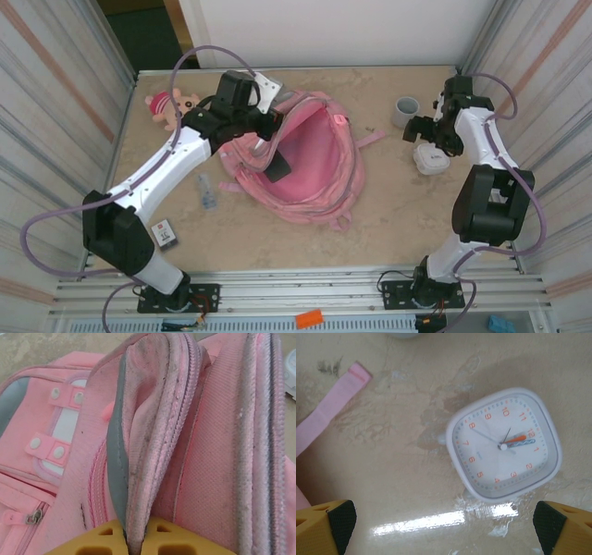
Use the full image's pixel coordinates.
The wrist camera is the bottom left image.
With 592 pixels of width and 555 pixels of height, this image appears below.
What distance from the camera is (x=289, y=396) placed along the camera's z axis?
0.47 meters

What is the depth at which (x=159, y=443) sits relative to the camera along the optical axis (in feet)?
0.25

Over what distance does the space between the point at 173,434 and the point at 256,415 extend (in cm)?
2.7

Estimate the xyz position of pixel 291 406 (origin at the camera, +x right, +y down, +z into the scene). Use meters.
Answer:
(0.260, -0.069, 0.462)

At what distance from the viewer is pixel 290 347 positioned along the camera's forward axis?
532 millimetres

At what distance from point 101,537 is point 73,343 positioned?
1.424 ft

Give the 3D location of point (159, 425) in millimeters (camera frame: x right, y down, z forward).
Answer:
(3, -6, 77)

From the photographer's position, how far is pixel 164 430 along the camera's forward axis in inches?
3.02

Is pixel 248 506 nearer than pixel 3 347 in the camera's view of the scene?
Yes

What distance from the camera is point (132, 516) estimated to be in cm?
7.5

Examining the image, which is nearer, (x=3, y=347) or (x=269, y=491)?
(x=269, y=491)

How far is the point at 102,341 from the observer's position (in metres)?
0.45

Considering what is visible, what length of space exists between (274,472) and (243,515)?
0.055 feet

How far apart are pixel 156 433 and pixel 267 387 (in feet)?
0.13

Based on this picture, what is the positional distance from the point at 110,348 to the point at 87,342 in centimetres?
4.4

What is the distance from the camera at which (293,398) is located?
453mm

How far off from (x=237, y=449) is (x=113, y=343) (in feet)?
1.41

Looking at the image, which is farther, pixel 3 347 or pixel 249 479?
pixel 3 347

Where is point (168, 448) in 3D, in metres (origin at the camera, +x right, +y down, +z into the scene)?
(0.006, 0.002, 0.077)

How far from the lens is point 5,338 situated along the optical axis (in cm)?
41.3

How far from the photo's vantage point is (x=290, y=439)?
16.97 inches
